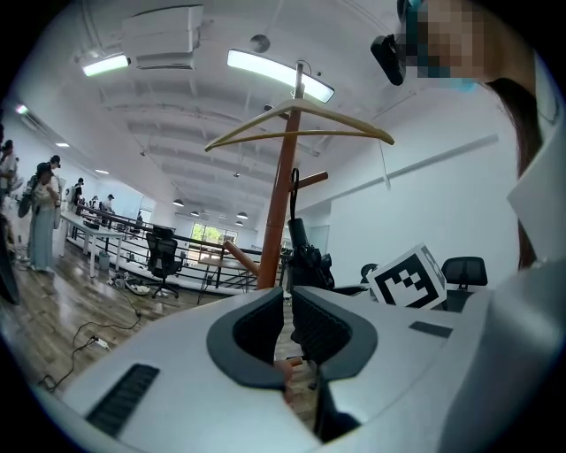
farther from lens, the point at 194,151 or the stand seen at 281,204: The point at 194,151.
the umbrella seen at 305,257 camera depth: 0.7 ft.
the point at 356,143 vs the point at 190,132 farther: The point at 190,132.
the point at 298,241 depth: 0.9 ft.
range the stand seen at 281,204 to the umbrella seen at 305,257: 0.4 ft.
depth at the point at 233,208: 16.3 ft.
sensor-to-point at 308,109 distance: 0.9 ft.
the point at 210,127 camera distance: 8.2 ft.
